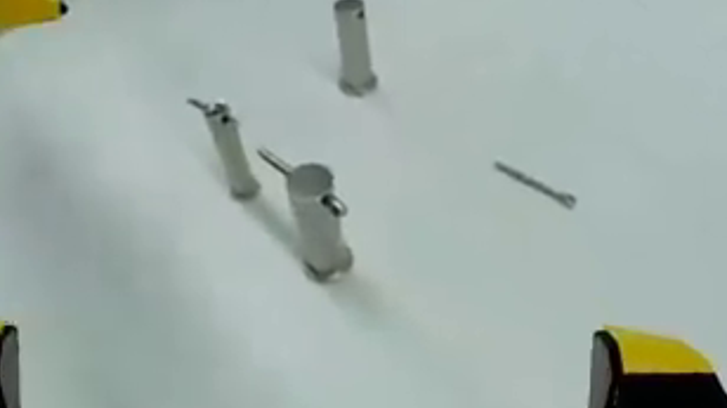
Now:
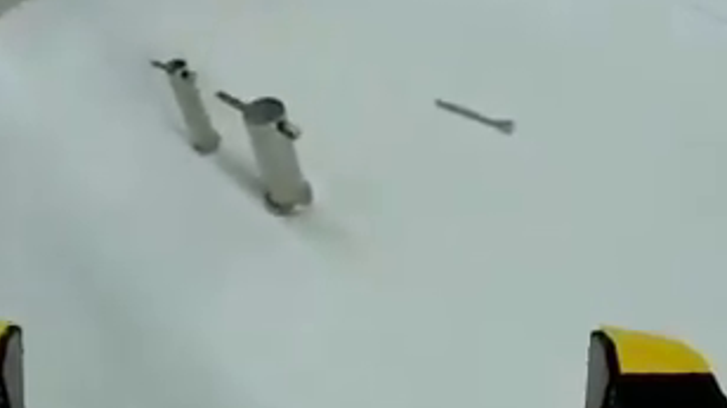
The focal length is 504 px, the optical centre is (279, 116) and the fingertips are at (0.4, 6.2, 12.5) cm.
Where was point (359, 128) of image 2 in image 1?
[411, 189]
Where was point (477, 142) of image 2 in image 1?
[535, 215]
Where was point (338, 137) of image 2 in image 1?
[388, 199]
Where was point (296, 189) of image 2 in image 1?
[336, 256]
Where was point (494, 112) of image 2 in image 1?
[556, 184]
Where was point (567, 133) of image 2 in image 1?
[629, 209]
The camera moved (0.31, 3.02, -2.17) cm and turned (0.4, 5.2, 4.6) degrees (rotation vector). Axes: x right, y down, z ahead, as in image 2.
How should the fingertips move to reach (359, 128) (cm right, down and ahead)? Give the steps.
In image 1: (411, 189)
Lens distortion: small
Corrected for the turn = (411, 189) rotated by (-0.4, -5.2, -4.6) degrees = (369, 182)
Parallax in y = 182 - 128 = 54 px
Pixels from centre = 182 - 116 = 66 px
Depth = (focal length * move down - pixels from centre * move ahead) / parallax = (504 * 3.02 - 66 * (-2.17)) / 54 = (1522.08 - (-143.22)) / 54 = 1665.3 / 54 = 30.8 cm
Right of the camera = (x - centre x) * depth / focal length = (359 - 279) * 30.8 / 504 = 4.9 cm
Down from the camera = (y - centre y) * depth / focal length = (128 - 116) * 30.8 / 504 = 0.7 cm
From the fingertips = (right, down, depth) - fingertips = (4.9, 0.7, 30.8) - (0.4, 6.2, 12.5) = (4.5, -5.5, 18.3) cm
Between the fingers? no
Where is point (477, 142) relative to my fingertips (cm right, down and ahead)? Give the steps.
In image 1: (535, 215)
Lens distortion: too large to triangulate
Depth by eye ~ 27.2 cm
Right of the camera ~ 11.3 cm
Down from the camera ~ 1.5 cm
From the fingertips = (right, down, depth) - fingertips = (11.3, 1.5, 27.2) - (0.4, 6.2, 12.5) = (10.9, -4.7, 14.7) cm
Between the fingers? no
